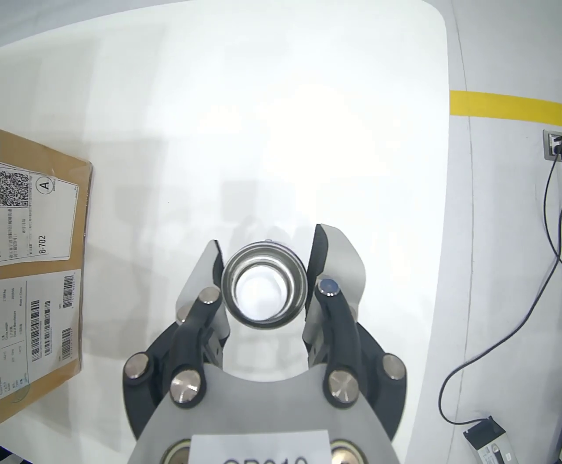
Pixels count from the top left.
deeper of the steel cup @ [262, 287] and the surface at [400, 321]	the surface at [400, 321]
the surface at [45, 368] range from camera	18.2 cm
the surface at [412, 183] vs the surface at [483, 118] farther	the surface at [483, 118]
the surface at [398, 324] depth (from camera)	18.8 cm
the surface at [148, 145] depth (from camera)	20.6 cm
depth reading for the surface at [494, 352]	70.4 cm
